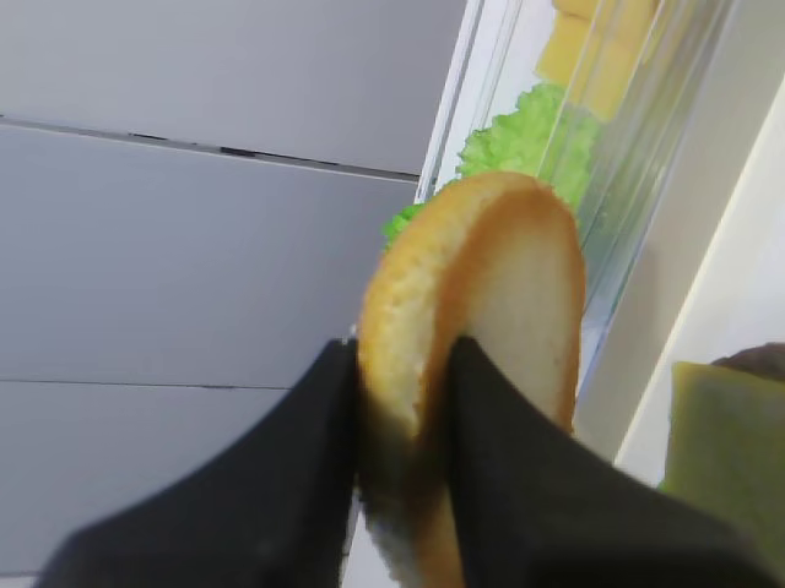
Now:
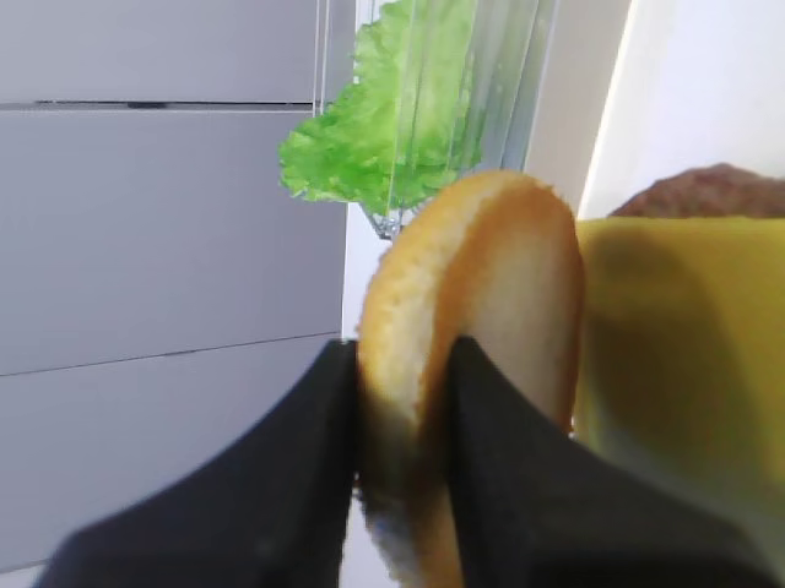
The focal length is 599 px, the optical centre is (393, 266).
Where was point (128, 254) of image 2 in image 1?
[192, 285]
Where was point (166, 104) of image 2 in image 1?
[257, 154]
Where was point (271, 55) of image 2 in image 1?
[359, 124]
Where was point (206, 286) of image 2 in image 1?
[257, 326]
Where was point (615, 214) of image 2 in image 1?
[722, 361]
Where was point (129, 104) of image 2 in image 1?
[222, 150]
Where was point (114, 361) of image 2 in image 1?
[157, 386]
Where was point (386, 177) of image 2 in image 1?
hidden
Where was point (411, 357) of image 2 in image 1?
moved
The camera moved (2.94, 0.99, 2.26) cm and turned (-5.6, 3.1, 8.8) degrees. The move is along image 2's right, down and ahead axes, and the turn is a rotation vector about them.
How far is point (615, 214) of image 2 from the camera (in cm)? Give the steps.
Same point in image 1: (722, 361)
Lens distortion: small
Without the rotation = (722, 361) rotated by (5.6, -3.1, -8.8) degrees = (685, 253)
Parallax in x = 685 - 615 = 70 px
Pixels from centre = 685 - 393 = 292 px
Depth = (focal length * move right - pixels from centre * move ahead) / parallax = (599 * 2.94 - 292 * 2.26) / 70 = (1761.06 - 659.92) / 70 = 1101.14 / 70 = 15.7 cm
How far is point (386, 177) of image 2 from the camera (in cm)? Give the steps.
Same point in image 1: hidden, so can't triangulate
Depth by eye ~ 26.1 cm
